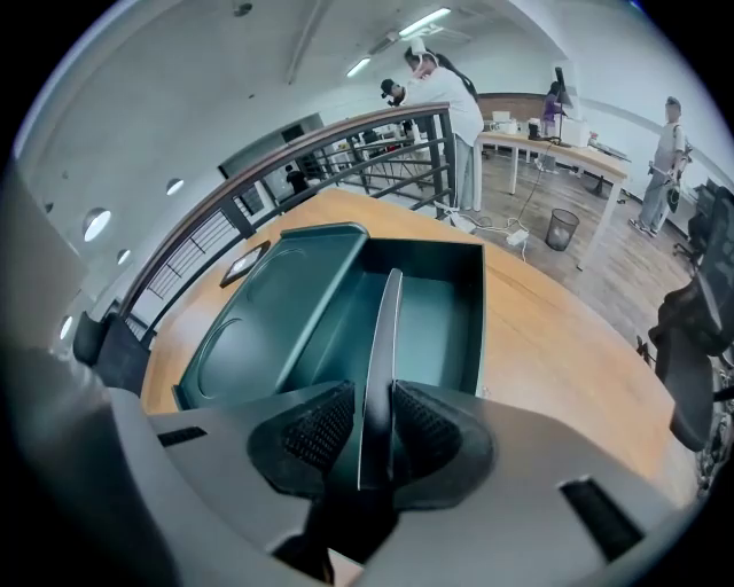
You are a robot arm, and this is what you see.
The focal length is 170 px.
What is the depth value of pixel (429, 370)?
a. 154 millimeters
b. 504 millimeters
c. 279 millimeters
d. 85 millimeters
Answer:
a.
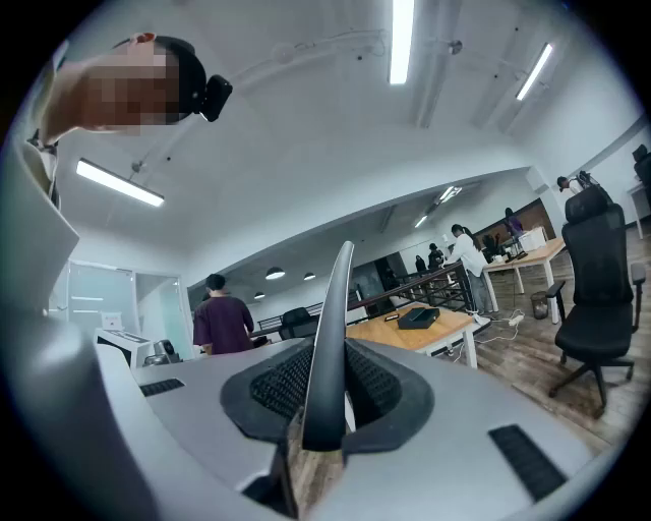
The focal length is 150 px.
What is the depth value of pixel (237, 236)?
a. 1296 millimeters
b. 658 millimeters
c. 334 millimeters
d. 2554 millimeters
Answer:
d.
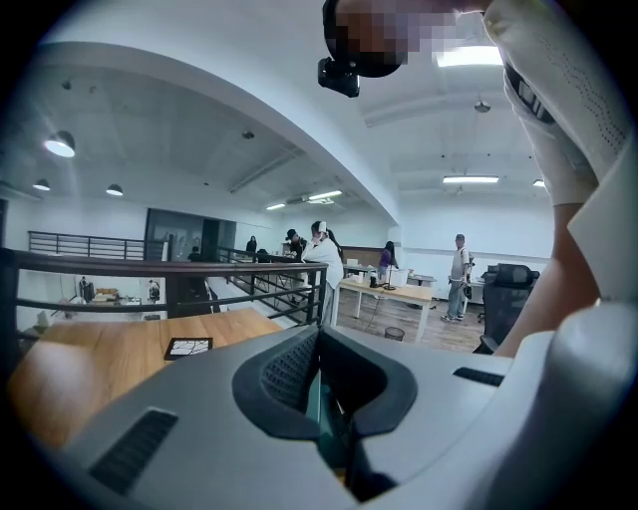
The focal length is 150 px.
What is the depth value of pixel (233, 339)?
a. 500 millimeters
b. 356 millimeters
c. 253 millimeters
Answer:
a.
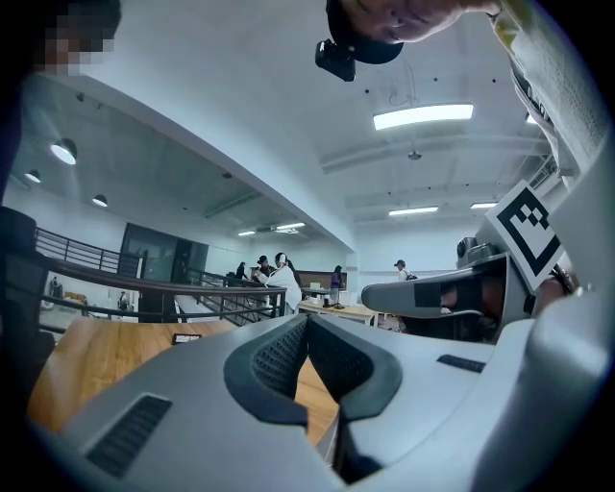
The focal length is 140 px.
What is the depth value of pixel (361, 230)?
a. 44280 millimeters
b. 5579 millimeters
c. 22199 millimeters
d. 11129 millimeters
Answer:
b.
